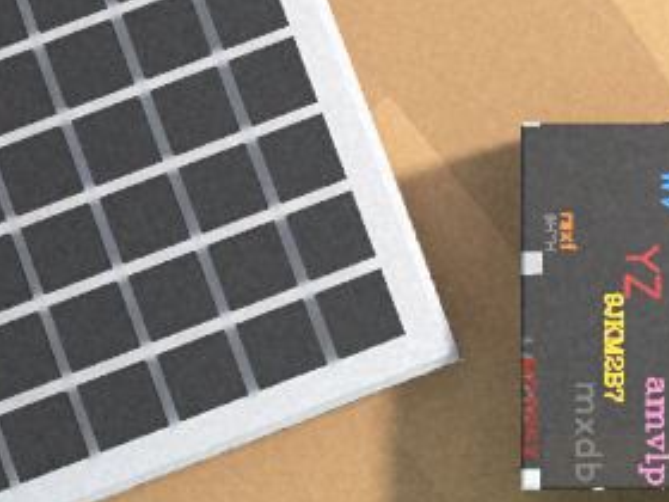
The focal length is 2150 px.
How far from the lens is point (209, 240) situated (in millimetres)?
496

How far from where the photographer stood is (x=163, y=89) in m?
0.497

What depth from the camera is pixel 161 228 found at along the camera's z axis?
1.623 ft

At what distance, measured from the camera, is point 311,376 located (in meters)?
0.491

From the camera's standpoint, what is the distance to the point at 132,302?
497 mm
